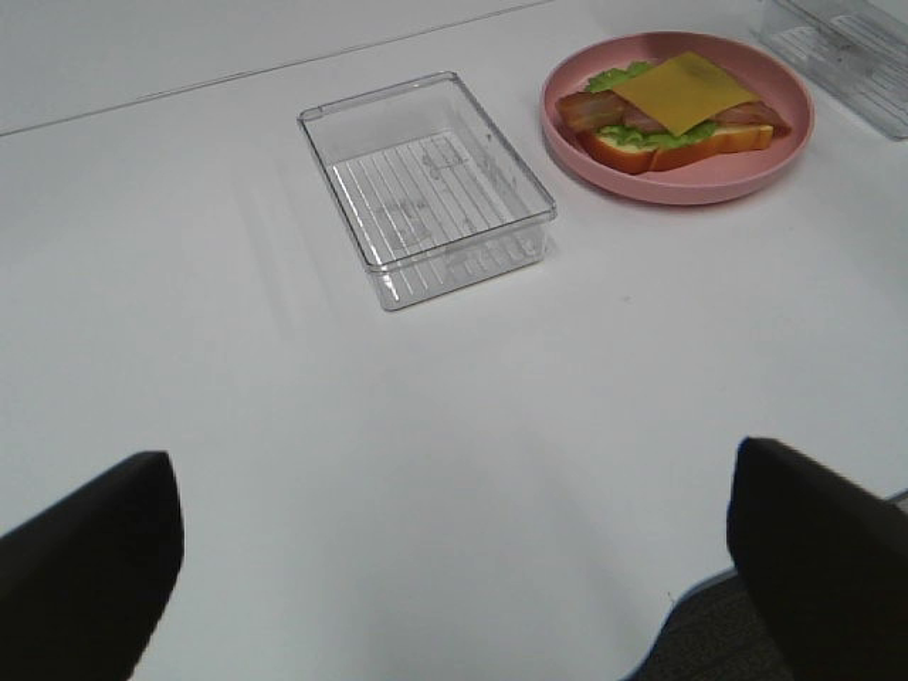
1. Someone sharing the camera's viewpoint is told to glance toward the lettuce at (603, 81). With 12 o'clock straight ahead, should they glance nearer 9 o'clock or 3 o'clock?
1) 9 o'clock
2) 3 o'clock
2
2. Which of the sandwich or the bacon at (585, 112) would be the wrong answer to 'which is bigger in real life?'
1) the sandwich
2) the bacon
2
3. Suppose the image is cut down the middle and the two halves trade places. Would the sandwich then sit in the left-hand half?
1) yes
2) no
1
4. If a gripper can open just wide enough to grasp the bacon, can it open wide enough to grasp the sandwich?
1) yes
2) no
2
5. When the lettuce is dragged toward the photo's centre, which side of it leads, right or left?
1) right
2) left
2
